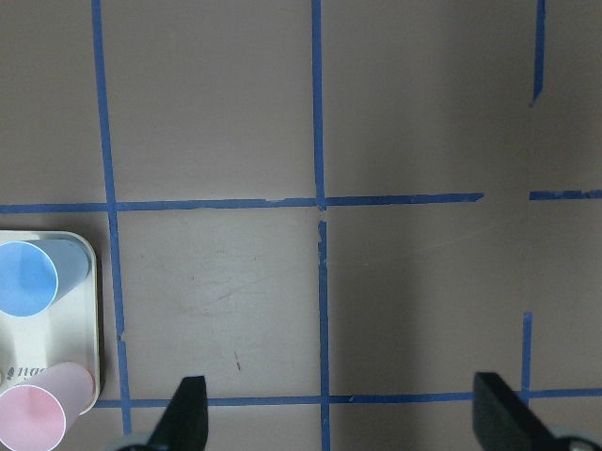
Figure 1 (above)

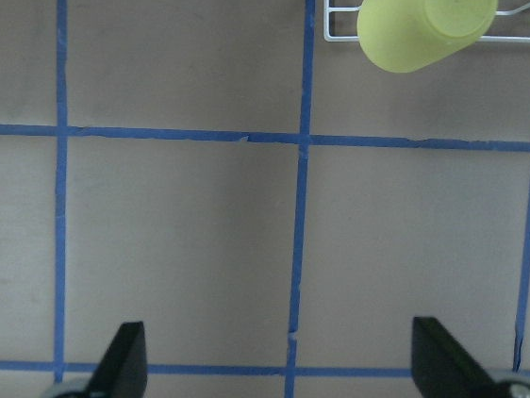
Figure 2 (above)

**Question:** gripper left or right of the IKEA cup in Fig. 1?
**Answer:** right

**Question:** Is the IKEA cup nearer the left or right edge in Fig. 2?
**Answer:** right

